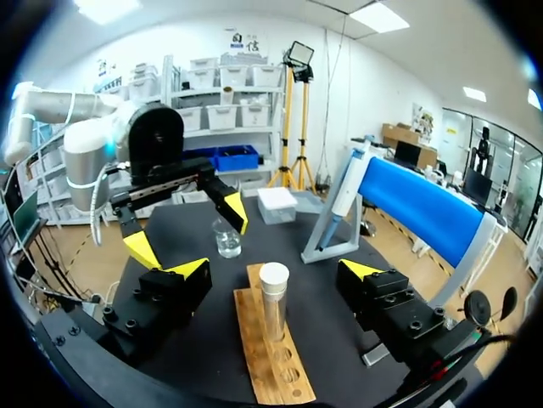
Query: the rounded white stopper near column 274, row 274 how wide
Report lengths in centimeters. Format: JSON
Result: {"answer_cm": 1.9}
Query: Now find how far the white box near column 221, row 115 is from the rounded white stopper near column 274, row 274. Report lengths in centimeters. Format: JSON
Result: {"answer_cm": 164.3}
Query: i need the depth for the rounded white stopper near column 274, row 274
Report lengths in centimeters. Format: JSON
Result: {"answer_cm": 12.3}
